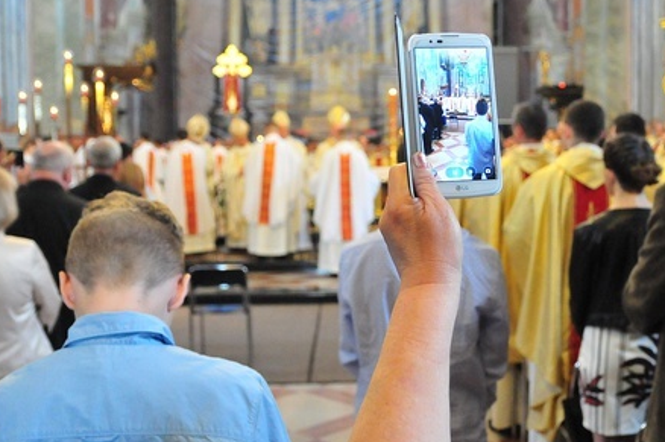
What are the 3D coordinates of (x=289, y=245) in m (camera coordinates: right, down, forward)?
(-0.61, 0.35, 13.45)

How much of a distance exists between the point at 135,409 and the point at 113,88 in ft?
50.8

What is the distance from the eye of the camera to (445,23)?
24085mm

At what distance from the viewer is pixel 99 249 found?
6.48 feet

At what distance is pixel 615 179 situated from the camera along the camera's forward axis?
376 cm

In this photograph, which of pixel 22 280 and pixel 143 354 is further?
pixel 22 280

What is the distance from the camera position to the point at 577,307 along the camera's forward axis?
12.5 ft

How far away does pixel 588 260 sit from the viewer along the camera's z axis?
147 inches

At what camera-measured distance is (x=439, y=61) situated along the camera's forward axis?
136 centimetres

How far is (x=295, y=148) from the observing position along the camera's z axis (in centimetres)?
1321

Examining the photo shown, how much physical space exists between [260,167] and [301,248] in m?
1.34

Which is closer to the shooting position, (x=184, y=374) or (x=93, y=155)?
(x=184, y=374)

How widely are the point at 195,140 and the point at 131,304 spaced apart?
12.0 meters

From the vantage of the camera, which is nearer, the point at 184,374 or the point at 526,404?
the point at 184,374

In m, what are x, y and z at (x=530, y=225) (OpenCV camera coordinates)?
(1.07, 0.02, 4.97)

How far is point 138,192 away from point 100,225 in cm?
443

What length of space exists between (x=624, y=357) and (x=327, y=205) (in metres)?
8.94

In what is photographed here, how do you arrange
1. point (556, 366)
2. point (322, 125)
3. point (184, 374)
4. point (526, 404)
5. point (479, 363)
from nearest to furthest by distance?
point (184, 374) < point (479, 363) < point (556, 366) < point (526, 404) < point (322, 125)

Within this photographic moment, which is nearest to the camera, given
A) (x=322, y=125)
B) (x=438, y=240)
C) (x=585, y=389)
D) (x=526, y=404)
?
(x=438, y=240)

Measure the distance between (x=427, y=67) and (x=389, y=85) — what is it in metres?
23.2

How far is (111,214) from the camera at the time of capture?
78.5 inches

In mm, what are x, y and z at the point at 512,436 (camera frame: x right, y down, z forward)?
(1124, 1348, 5755)

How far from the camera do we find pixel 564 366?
457 cm
